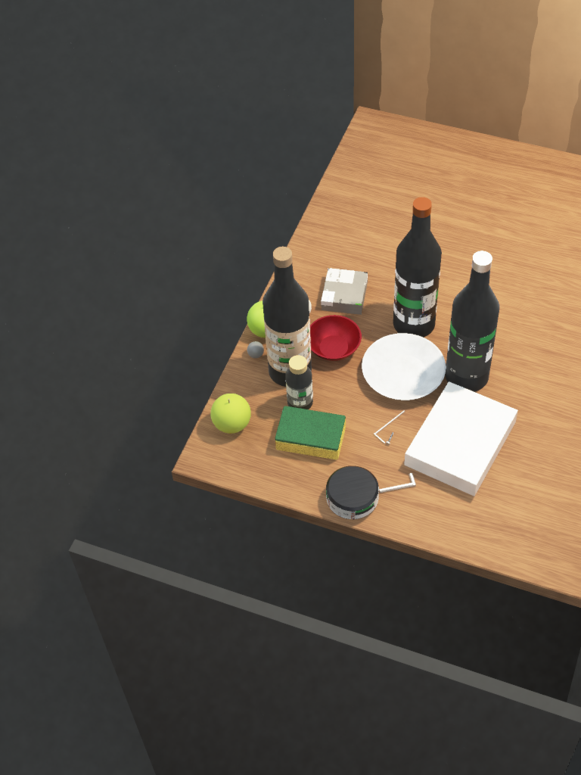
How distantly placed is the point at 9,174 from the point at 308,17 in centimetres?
120.2

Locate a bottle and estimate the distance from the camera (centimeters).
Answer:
(299, 384), 201.0 centimeters

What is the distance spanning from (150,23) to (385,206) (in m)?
2.198

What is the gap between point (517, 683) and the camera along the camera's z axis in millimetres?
2756

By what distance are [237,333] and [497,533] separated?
5.233 feet

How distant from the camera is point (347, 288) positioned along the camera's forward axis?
219.8 centimetres

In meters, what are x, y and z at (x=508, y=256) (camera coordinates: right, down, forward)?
(0.409, -0.245, 2.265)

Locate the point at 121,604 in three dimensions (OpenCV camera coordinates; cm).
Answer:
(-25.1, 32.2, 179.5)

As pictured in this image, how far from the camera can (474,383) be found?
6.773 feet

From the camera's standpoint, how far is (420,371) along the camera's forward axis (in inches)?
83.06

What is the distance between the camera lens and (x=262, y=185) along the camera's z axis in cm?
373.4

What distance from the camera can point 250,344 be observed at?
2132 mm

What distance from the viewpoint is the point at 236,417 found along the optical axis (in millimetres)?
2009

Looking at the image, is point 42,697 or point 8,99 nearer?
point 42,697

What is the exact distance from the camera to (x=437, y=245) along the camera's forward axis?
6.606ft

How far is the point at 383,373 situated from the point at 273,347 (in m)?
0.212

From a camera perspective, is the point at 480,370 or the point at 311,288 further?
the point at 311,288

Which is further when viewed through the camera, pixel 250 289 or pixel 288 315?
pixel 250 289
